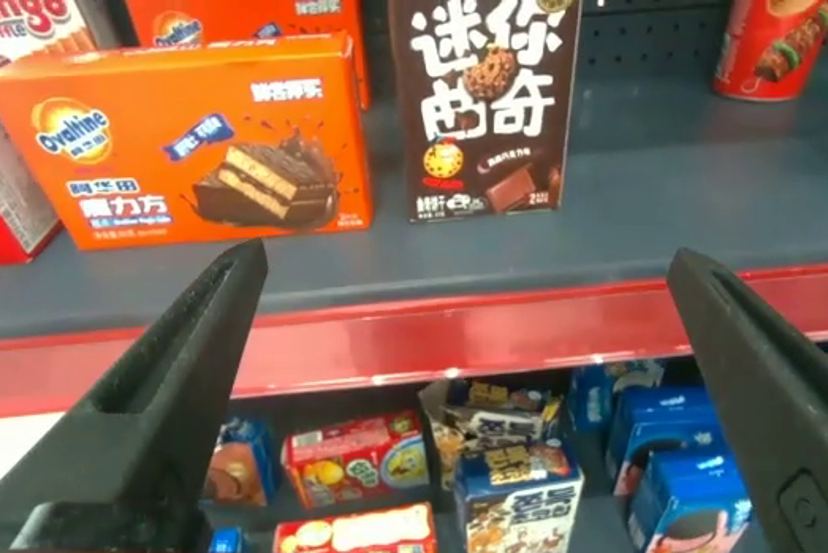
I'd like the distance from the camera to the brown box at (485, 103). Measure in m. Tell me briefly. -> About 0.266 metres.
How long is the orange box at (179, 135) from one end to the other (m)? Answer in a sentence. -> It measures roughly 0.176 metres.
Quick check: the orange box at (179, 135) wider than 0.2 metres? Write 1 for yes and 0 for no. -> 0
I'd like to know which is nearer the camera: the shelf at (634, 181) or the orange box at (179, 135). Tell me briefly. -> The orange box, by the look of it.
